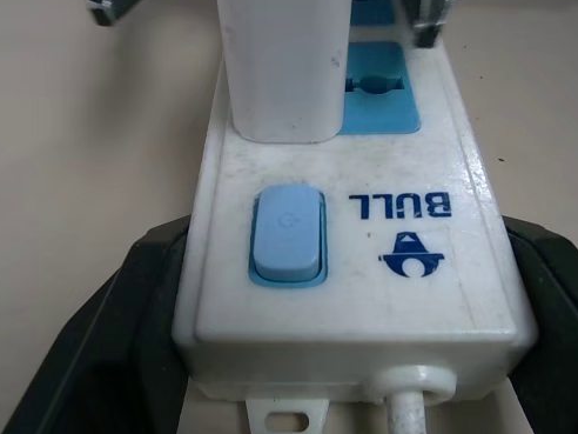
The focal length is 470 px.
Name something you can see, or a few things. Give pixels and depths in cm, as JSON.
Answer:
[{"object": "power strip", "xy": [355, 264], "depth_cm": 7.8}]

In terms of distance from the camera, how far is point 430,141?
0.09 metres

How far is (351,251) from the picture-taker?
0.260ft

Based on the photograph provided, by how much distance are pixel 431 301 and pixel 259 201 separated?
33mm

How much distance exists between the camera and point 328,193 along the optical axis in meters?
0.09

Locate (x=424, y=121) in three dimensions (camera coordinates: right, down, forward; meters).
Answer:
(0.029, -0.020, 0.098)

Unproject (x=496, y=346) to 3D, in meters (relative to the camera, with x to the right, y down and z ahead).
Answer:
(0.032, 0.020, 0.071)

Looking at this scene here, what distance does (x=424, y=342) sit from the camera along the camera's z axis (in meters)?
0.07

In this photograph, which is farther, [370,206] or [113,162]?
[113,162]

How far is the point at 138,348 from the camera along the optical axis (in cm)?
6.2

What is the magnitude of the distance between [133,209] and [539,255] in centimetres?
9.6

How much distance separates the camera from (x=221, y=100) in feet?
0.35

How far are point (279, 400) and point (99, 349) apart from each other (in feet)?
0.13

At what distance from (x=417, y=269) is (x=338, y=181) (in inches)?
0.89

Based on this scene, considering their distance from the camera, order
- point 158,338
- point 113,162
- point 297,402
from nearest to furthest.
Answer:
point 158,338
point 297,402
point 113,162

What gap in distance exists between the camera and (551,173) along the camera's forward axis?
0.415ft

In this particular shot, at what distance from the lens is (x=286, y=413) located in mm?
91

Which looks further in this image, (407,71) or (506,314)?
(407,71)
